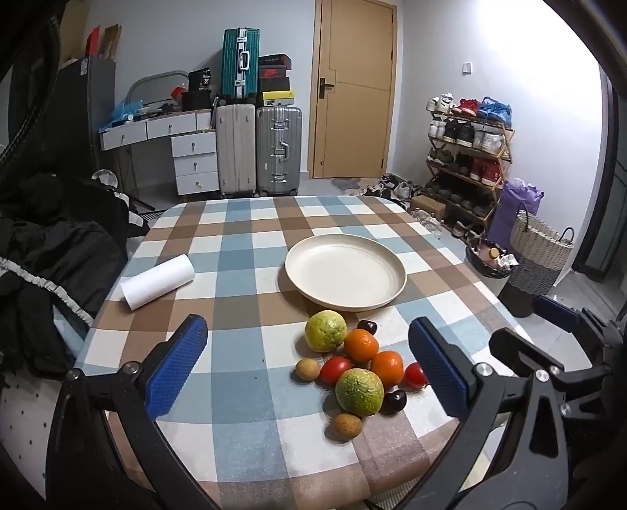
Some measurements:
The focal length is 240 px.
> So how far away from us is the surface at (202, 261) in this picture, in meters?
0.440
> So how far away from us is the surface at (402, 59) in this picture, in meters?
1.891
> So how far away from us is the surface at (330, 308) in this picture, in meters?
0.322
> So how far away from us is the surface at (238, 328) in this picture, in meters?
0.306
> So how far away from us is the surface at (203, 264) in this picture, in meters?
0.432
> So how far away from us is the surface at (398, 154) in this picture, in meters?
2.444
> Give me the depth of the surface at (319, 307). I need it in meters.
0.349
